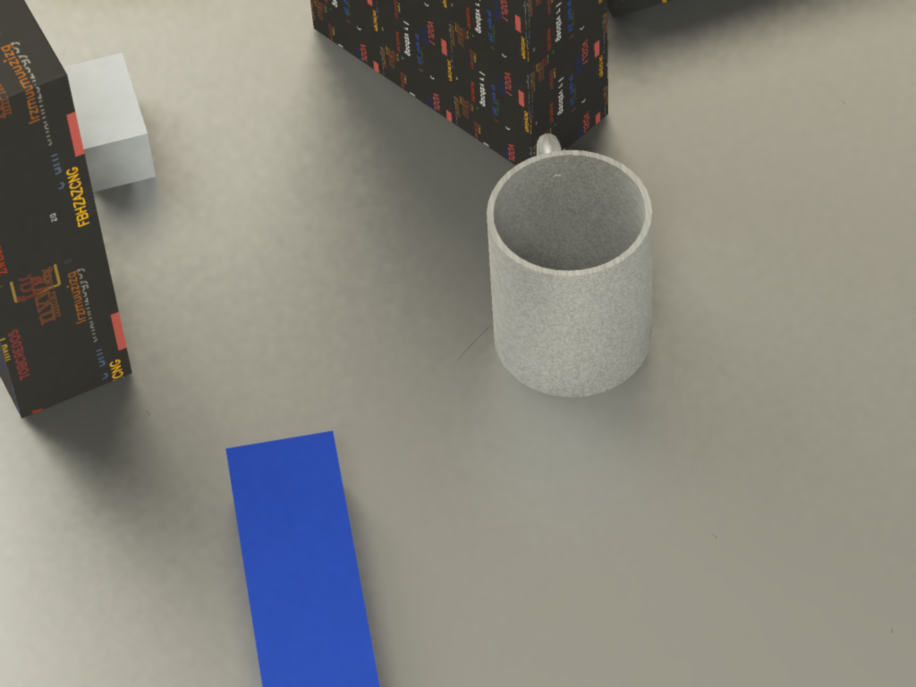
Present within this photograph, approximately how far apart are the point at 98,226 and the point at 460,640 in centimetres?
25.1

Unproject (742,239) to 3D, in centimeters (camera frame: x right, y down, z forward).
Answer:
(14.2, -5.2, 150.7)

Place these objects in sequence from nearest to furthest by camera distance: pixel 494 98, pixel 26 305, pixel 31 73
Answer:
1. pixel 31 73
2. pixel 26 305
3. pixel 494 98

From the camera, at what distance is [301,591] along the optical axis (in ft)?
4.409

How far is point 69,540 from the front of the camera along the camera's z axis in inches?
55.65

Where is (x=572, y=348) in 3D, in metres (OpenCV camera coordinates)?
(0.054, 0.002, 1.421)

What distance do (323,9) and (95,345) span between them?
251 mm

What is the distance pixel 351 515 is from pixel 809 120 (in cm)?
33.4

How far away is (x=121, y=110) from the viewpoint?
1.536 metres

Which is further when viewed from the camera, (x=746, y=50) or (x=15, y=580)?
(x=746, y=50)

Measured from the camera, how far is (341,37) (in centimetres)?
159.4

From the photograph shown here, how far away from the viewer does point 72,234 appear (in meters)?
1.380

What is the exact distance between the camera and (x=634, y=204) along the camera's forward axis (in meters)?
1.425

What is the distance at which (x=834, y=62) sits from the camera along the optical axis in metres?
1.578

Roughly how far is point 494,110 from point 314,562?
288mm

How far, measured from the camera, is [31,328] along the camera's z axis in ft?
4.639

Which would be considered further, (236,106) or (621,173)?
(236,106)
